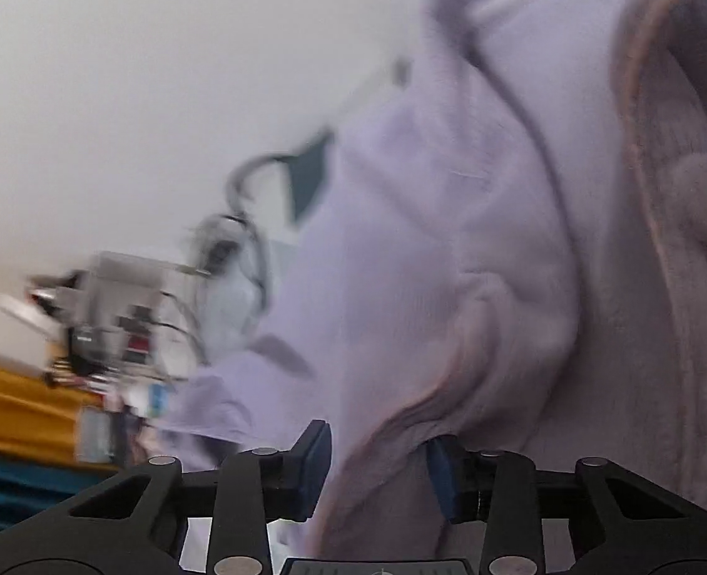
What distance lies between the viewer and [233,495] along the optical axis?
0.08 m

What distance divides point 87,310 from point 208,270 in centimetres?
27.7

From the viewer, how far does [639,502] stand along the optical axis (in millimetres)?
69

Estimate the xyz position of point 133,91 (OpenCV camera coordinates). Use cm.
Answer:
(-20.3, -18.4, 37.6)

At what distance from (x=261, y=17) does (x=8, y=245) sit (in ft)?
2.38

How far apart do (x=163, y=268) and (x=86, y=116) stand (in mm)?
431

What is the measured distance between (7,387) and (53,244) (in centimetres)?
70.2

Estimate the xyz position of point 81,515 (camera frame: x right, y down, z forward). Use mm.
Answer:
(-51, 41, 69)

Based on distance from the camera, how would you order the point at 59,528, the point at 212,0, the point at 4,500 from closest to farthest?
the point at 59,528
the point at 212,0
the point at 4,500

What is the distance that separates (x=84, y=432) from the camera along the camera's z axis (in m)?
1.18

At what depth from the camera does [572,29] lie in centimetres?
15.9

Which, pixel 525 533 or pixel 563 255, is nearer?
pixel 525 533

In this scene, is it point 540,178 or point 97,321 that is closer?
point 540,178

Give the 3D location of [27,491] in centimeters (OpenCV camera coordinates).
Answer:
(-94.3, 55.1, 101.2)

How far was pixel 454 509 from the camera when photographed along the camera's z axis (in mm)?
89

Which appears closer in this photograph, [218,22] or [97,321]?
[218,22]

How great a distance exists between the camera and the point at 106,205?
1.934 ft

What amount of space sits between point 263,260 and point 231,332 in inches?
4.66

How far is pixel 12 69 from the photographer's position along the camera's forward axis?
31.8 cm

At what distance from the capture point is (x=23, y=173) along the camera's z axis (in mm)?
492

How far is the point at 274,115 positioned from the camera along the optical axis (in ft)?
1.36

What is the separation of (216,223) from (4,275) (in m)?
0.66

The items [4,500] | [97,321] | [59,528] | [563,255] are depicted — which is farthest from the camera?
[4,500]
